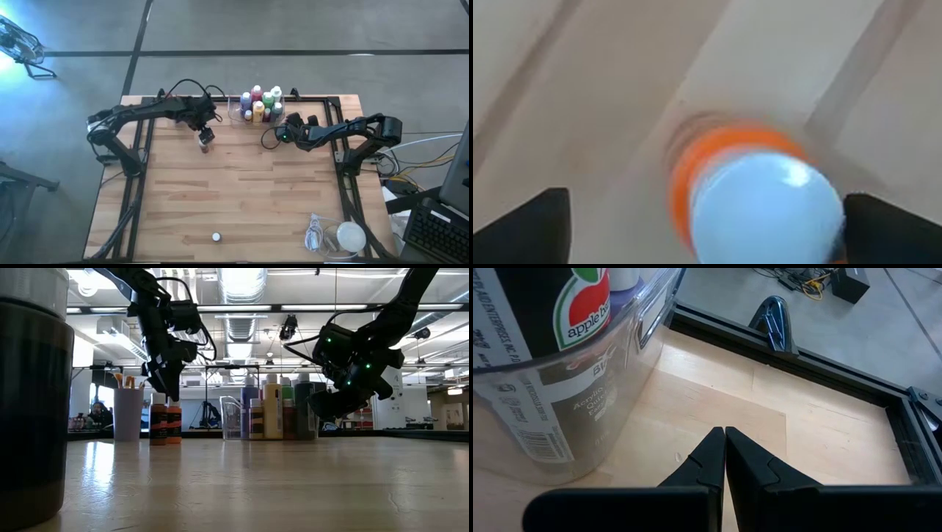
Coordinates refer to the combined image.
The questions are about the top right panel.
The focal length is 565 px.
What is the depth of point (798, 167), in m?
0.10
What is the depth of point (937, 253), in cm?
7.8
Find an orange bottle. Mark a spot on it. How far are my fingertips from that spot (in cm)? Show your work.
Where the fingertips would meet: pixel (709, 215), depth ≈ 11.0 cm
Orange bottle: pixel (757, 225), depth ≈ 9.7 cm
Ahead = object depth - fingertip depth = 9.7 - 11.0 = -1.3 cm
Right of the fingertips ≈ 0.7 cm
Down from the fingertips ≈ 0.0 cm
Total distance = √(ahead² + right² + down²) = √((-1.3)² + 0.7² + 0.0²) = 1.5 cm
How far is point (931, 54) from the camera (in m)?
0.19
